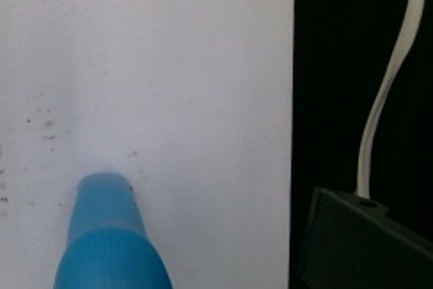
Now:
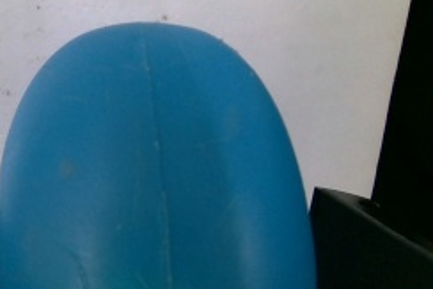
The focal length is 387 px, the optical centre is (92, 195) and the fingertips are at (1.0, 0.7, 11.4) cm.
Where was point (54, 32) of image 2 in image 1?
[63, 165]
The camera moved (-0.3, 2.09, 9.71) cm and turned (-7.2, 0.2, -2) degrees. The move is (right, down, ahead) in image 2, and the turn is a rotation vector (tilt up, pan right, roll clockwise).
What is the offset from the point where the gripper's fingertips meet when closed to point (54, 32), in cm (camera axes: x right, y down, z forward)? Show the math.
Same point in image 1: (63, 165)
Lens distortion: small
Without the rotation = (63, 165) rotated by (7.2, -0.2, 2) degrees = (63, 114)
Disparity in y = 114 - 32 = 82 px
Pixels from centre = 114 - 195 = -81 px
Depth = (focal length · move down - pixels from centre · move ahead) / disparity = (387 · 2.09 - (-81) · 9.71) / 82 = (808.83 - (-786.51)) / 82 = 1595.34 / 82 = 19.5 cm
Right of the camera = (x - centre x) · depth / focal length = (54 - 92) · 19.5 / 387 = -1.9 cm
Down from the camera = (y - centre y) · depth / focal length = (32 - 195) · 19.5 / 387 = -8.2 cm
Offset = (right, down, depth) - fingertips = (-1.9, -8.2, 19.5) - (1.0, 0.7, 11.4) = (-2.9, -8.9, 8.1) cm
Between the fingers? no
